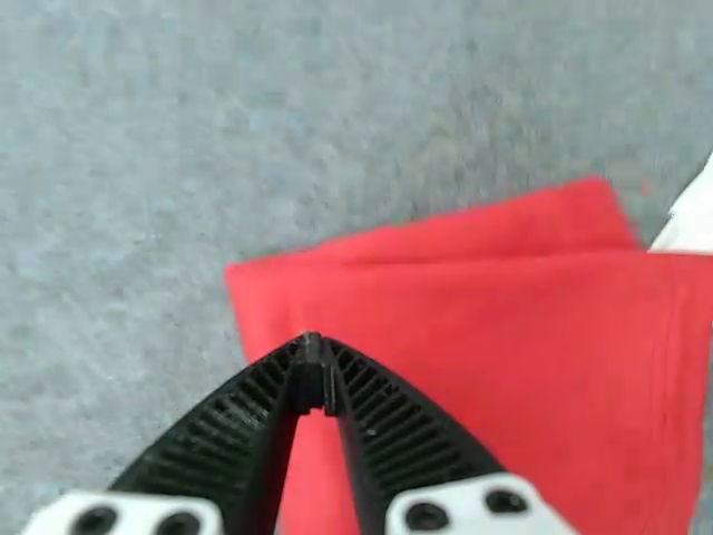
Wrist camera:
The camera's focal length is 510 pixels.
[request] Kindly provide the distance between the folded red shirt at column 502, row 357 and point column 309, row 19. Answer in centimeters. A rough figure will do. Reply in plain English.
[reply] About 16 cm apart.
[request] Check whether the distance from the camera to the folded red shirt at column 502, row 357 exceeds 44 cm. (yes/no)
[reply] No.
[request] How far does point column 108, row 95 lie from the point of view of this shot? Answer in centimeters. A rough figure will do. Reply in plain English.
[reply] Depth: 20 cm.
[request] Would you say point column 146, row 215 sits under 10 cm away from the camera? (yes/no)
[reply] No.
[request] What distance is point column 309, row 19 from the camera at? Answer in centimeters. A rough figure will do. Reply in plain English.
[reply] The depth is 21 cm.
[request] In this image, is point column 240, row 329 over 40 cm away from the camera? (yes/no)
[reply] No.
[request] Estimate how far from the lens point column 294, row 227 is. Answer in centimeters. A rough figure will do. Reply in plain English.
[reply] Roughly 20 cm.
